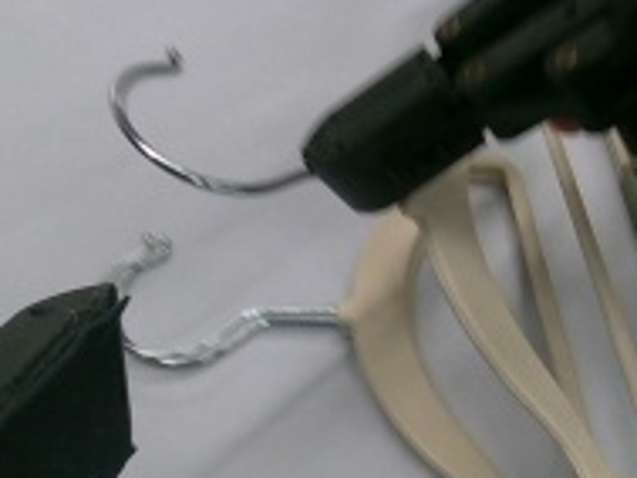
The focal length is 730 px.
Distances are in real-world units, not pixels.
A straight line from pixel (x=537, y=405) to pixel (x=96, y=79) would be 22.6 cm long.
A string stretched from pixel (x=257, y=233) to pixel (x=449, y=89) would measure 11.6 cm.
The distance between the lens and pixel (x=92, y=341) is 8.6 cm.
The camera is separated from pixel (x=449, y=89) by 17.4 cm.
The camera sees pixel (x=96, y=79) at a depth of 32.3 cm.
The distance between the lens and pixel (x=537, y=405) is 22.5 cm.
